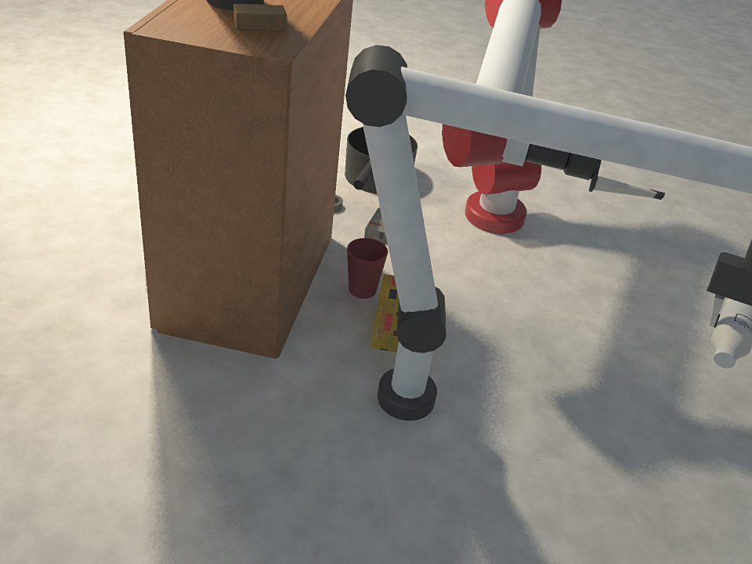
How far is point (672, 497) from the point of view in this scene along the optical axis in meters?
1.196

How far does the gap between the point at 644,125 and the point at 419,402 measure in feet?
1.825

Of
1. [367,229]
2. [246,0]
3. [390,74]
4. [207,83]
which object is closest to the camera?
[390,74]

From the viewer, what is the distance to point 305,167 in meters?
1.239

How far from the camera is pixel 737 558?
3.676ft

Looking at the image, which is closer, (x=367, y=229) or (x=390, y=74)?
(x=390, y=74)

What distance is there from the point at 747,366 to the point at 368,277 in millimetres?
747

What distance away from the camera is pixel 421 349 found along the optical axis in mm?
1171

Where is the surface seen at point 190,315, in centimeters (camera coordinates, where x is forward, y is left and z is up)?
(132.0, 31.9, -5.7)

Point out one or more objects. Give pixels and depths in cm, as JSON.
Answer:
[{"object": "box", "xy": [260, 17], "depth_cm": 108.3}, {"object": "cup", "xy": [363, 270], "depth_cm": 144.8}]

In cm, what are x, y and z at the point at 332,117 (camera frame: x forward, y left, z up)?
(137.7, 7.8, 29.7)

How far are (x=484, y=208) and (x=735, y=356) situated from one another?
743 mm

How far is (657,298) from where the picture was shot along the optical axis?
5.288ft

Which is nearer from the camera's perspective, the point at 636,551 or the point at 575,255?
the point at 636,551

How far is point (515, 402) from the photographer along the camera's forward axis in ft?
4.342

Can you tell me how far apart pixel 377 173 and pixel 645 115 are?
1627 millimetres

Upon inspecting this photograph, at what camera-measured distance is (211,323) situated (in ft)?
4.338

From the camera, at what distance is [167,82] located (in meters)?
1.065
